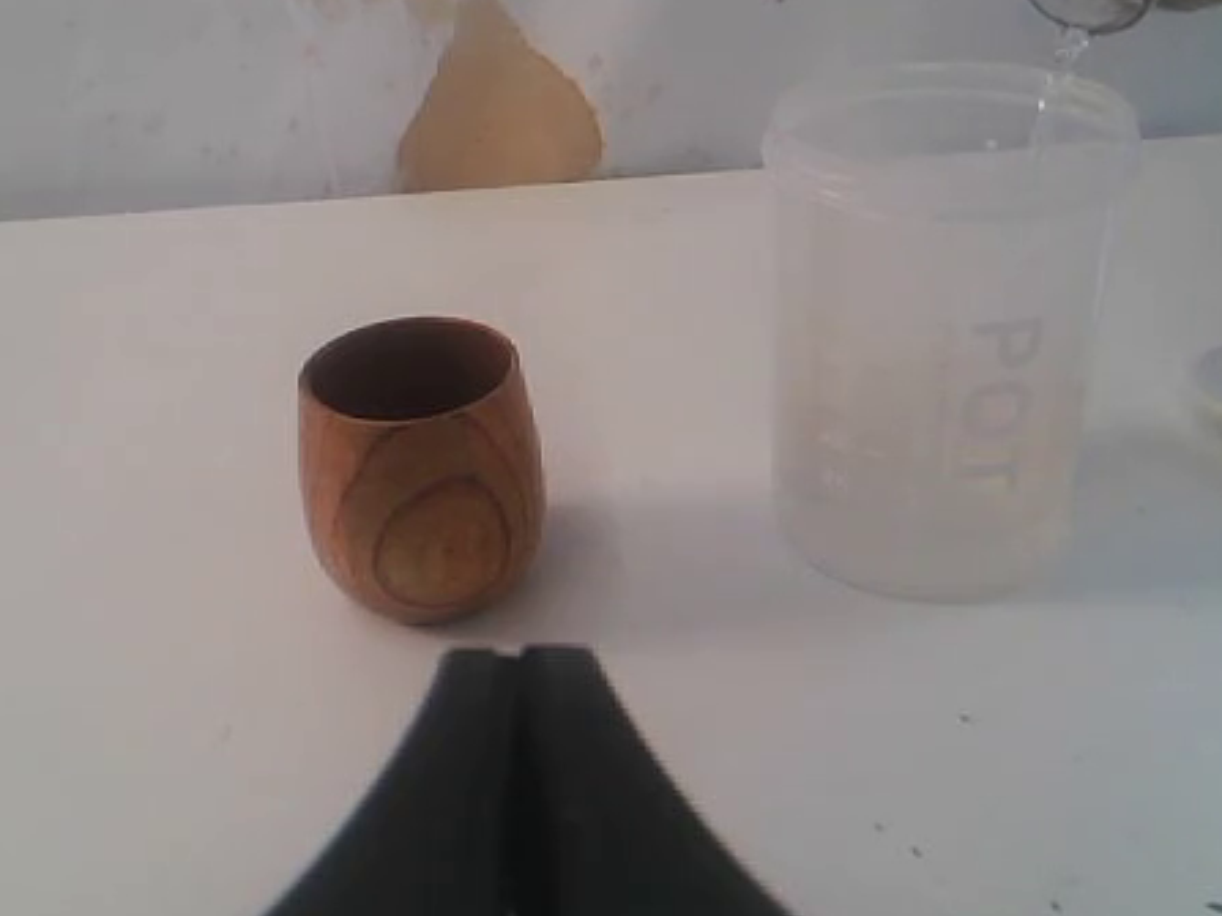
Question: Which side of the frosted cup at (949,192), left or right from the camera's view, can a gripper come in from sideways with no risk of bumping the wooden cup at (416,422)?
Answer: right

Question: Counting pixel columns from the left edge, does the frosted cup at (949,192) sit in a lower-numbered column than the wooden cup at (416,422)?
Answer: no

